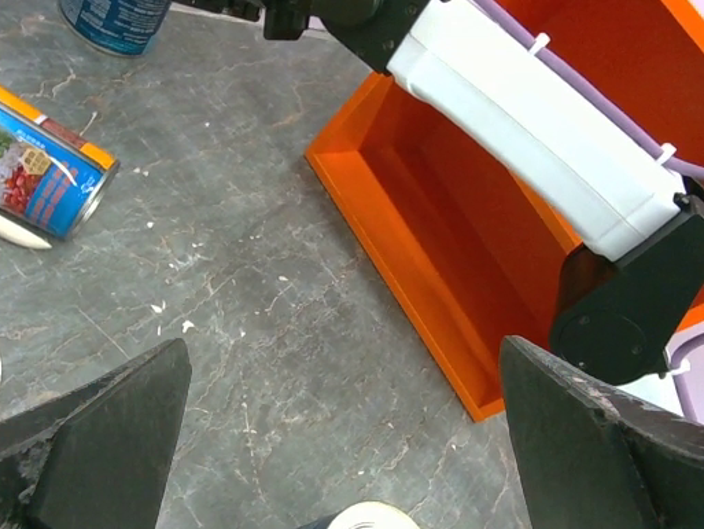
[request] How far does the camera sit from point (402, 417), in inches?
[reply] 19 inches.
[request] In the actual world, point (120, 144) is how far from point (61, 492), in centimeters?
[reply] 41 centimeters.
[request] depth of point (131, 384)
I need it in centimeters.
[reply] 11 centimeters.
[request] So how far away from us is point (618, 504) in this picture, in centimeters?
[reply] 8 centimeters.
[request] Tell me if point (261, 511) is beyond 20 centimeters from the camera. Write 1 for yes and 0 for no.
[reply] 1
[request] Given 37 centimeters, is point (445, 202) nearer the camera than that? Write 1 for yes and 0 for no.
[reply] 0
